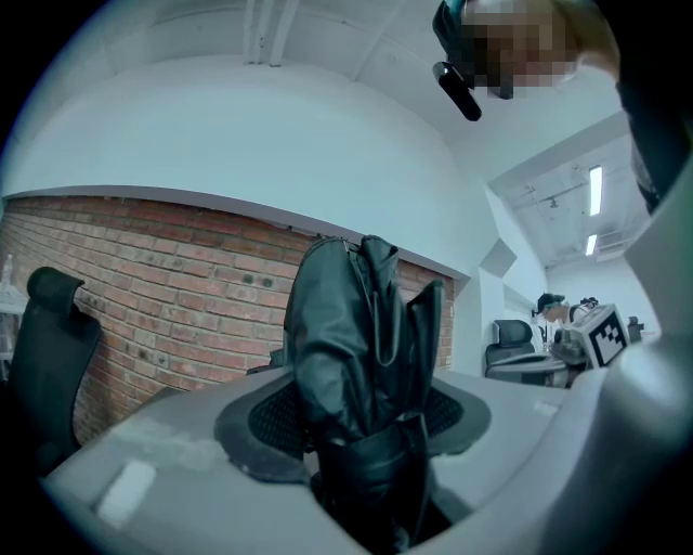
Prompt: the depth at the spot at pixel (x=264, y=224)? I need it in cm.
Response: About 56.1 cm

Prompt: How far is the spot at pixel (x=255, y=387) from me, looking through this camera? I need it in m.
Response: About 0.068 m

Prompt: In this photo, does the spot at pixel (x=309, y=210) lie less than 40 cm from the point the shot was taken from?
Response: No

